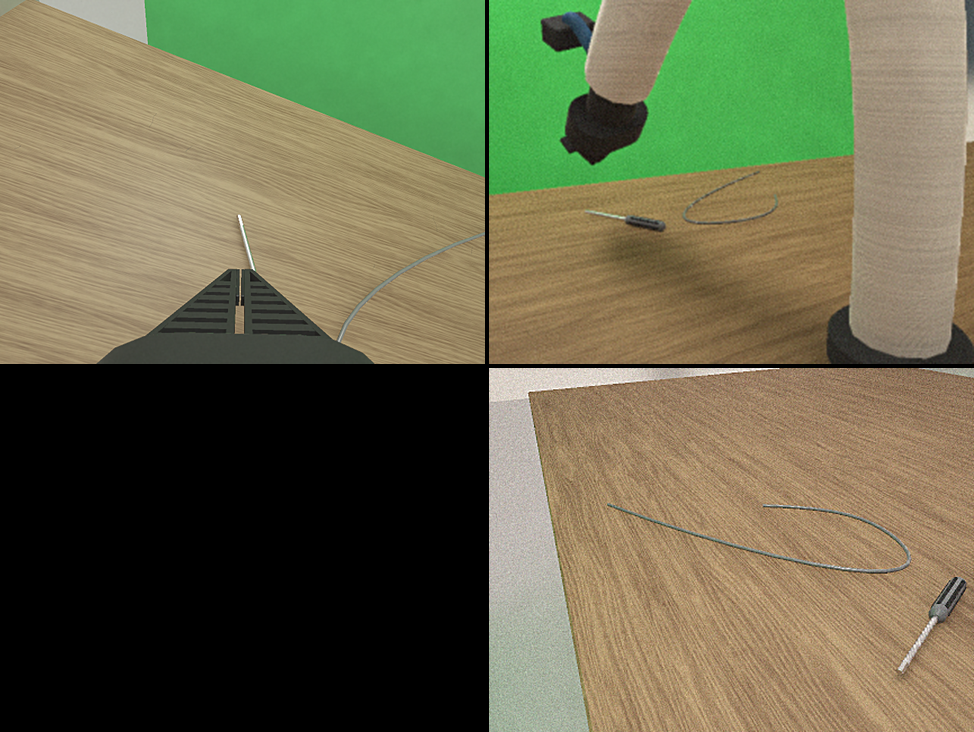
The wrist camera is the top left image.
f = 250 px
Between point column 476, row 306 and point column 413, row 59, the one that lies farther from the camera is point column 413, row 59.
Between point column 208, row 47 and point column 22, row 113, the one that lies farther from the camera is point column 208, row 47.
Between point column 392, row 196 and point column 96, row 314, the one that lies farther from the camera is point column 392, row 196.
